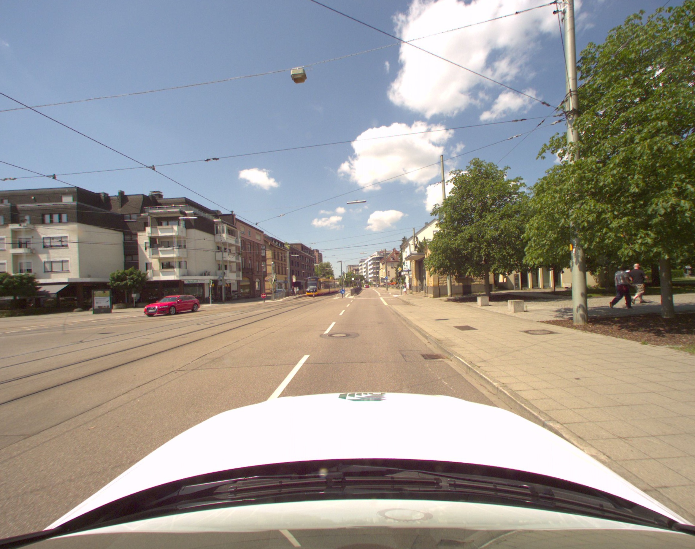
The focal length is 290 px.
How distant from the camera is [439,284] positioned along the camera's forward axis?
25624 mm

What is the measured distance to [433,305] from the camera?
1807 centimetres

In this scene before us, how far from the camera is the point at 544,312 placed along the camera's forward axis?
11.3 meters

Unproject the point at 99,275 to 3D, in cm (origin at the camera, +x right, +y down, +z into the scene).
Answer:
(-3058, 20, 3695)

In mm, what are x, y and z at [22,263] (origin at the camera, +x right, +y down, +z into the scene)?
(-37300, -1210, 34810)

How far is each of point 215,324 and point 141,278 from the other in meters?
28.1

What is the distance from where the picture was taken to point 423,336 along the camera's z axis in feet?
27.1

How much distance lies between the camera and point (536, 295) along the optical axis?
19.8m

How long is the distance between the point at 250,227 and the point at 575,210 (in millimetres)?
58608

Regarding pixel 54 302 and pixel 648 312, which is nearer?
pixel 648 312

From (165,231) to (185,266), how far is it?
4.96 m

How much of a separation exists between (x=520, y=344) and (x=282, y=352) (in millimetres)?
5453

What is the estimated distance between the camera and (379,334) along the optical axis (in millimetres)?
8964

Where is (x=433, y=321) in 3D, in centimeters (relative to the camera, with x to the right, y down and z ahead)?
(328, 178, 1073)

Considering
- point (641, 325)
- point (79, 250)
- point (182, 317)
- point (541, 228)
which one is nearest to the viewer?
point (641, 325)

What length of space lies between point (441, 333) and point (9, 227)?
4890 cm

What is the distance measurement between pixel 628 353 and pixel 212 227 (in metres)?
47.9

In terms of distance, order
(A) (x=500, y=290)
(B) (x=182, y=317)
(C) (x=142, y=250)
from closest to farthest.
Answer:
(B) (x=182, y=317)
(A) (x=500, y=290)
(C) (x=142, y=250)

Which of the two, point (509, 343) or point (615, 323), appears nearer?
point (509, 343)

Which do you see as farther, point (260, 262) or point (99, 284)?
point (260, 262)

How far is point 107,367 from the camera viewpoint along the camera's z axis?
6.52m

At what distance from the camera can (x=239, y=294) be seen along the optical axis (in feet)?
166

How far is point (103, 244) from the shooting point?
124 feet
